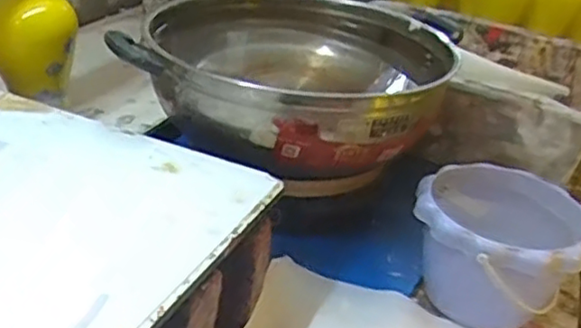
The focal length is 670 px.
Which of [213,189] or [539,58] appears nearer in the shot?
[213,189]

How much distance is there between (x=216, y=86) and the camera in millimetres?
606

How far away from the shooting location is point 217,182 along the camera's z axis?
22.17 inches

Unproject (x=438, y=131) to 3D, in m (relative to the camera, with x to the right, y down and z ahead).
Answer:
(0.192, -0.042, 0.887)

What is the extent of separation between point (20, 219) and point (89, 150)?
109 mm

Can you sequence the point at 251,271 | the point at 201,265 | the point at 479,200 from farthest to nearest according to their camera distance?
the point at 479,200 > the point at 251,271 > the point at 201,265

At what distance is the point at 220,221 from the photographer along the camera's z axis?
0.52 m

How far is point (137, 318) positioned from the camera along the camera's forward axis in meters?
0.42

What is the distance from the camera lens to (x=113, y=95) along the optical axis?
94.7 cm

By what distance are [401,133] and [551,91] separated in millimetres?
506

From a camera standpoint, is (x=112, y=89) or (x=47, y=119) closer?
(x=47, y=119)

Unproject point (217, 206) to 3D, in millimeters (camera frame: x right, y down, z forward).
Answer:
(-58, 34, 533)

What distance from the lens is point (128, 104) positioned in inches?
36.44

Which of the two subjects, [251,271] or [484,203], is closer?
[251,271]

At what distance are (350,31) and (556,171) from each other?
1.046ft

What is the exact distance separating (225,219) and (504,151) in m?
0.48

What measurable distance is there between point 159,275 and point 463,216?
362 mm

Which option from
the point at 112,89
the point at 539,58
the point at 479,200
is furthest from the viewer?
the point at 539,58

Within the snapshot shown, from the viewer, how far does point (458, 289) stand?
62.5 centimetres

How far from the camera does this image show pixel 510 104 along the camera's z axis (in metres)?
0.83

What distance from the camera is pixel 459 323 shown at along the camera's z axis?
0.66m

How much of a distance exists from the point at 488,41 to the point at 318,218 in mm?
611

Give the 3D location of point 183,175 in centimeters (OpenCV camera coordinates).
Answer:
(-9.2, 1.0, 56.9)
